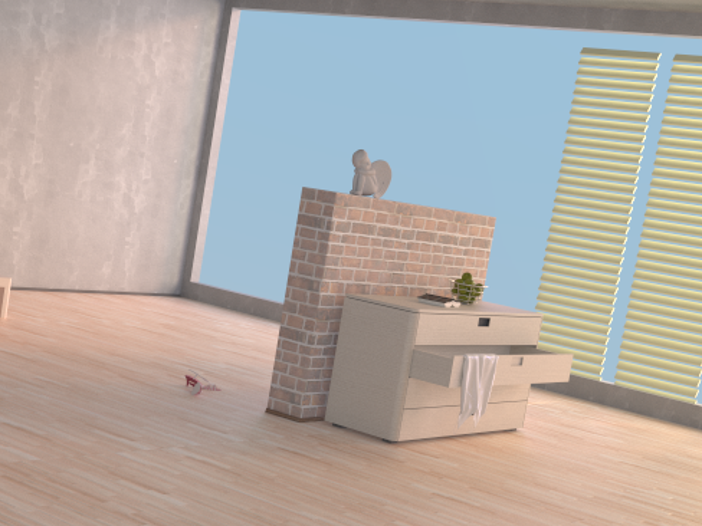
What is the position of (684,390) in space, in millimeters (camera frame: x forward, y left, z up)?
(7741, -2024, -775)

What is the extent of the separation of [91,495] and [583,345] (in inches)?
187

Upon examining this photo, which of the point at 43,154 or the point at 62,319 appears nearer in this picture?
the point at 62,319

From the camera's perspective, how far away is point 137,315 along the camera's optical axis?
865 cm

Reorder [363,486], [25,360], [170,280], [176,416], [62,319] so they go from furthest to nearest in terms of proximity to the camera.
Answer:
[170,280], [62,319], [25,360], [176,416], [363,486]

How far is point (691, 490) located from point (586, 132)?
314 centimetres

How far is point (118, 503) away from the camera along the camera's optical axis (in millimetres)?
3962

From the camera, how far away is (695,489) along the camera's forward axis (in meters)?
5.73

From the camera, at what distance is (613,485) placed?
218 inches

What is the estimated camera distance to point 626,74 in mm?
8082

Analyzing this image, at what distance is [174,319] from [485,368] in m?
3.55

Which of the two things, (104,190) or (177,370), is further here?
(104,190)

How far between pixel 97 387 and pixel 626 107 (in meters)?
3.97

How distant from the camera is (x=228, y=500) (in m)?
4.21

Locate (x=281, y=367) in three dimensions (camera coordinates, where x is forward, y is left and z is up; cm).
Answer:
(586, 32, -48)

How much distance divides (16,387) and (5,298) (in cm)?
209

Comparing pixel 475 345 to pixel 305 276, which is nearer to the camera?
pixel 305 276

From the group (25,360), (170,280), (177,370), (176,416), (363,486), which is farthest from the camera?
(170,280)

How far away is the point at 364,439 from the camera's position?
18.5ft

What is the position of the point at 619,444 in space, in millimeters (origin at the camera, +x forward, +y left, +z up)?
(6601, -1392, -945)

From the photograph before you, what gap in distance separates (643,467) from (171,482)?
265 cm

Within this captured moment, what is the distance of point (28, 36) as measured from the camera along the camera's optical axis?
343 inches

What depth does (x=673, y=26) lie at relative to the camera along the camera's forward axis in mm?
7868
